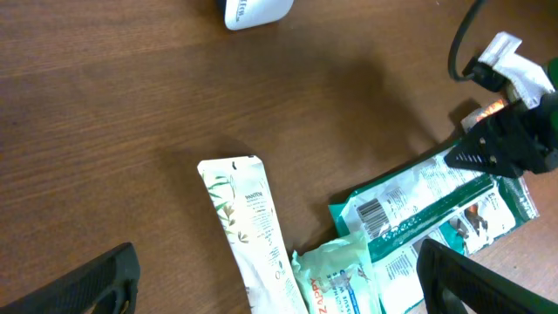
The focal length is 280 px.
Q1. Quick sanity check: is the teal packet located at (456, 206) closer than 0.48 metres to the end effector tips? Format: JSON
A1. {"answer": true}

